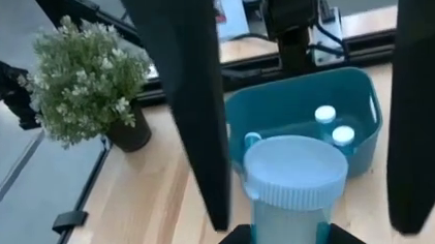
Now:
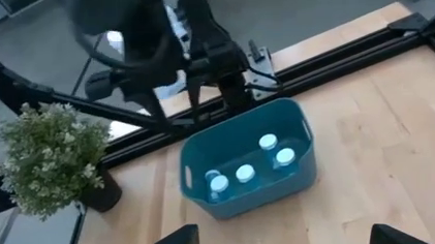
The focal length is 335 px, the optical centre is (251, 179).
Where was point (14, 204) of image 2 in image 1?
[39, 124]
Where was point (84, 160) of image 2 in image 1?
[118, 92]
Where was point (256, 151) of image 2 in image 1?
[309, 122]
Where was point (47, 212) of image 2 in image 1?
[70, 140]
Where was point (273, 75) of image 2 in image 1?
[341, 41]
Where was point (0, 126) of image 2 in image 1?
[36, 36]
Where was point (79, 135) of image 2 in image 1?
[117, 64]
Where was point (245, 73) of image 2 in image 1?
[310, 32]
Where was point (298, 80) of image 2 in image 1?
[368, 51]
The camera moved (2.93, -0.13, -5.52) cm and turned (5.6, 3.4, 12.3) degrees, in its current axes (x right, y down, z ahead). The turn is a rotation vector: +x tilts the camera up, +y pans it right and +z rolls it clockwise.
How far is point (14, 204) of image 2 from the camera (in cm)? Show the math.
Same point in image 1: (39, 124)
Lens distortion: small
Corrected for the turn = (39, 124) rotated by (-5.6, -3.4, -12.3) degrees = (8, 205)
Parallax in x = 8 - 14 = -6 px, too small to triangulate
Estimated depth ~ 77.5 cm
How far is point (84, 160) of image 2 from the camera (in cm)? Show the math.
Same point in image 1: (118, 92)
Lens distortion: small
Corrected for the turn = (118, 92) rotated by (-5.6, -3.4, -12.3) degrees = (85, 157)
Parallax in y = 157 - 160 = -3 px, too small to triangulate
Estimated depth ~ 54.1 cm
